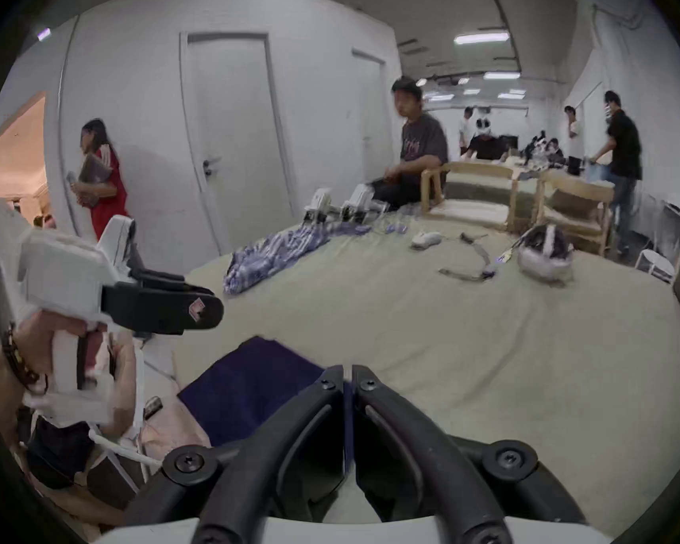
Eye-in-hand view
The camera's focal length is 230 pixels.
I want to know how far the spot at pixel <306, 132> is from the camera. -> 2.061 metres
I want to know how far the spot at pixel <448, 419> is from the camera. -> 0.268 metres
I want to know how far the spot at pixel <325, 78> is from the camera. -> 1.944 metres
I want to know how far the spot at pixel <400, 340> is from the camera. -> 0.426 metres
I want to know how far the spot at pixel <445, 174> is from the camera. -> 1.383 metres
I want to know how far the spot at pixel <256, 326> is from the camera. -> 0.529 metres
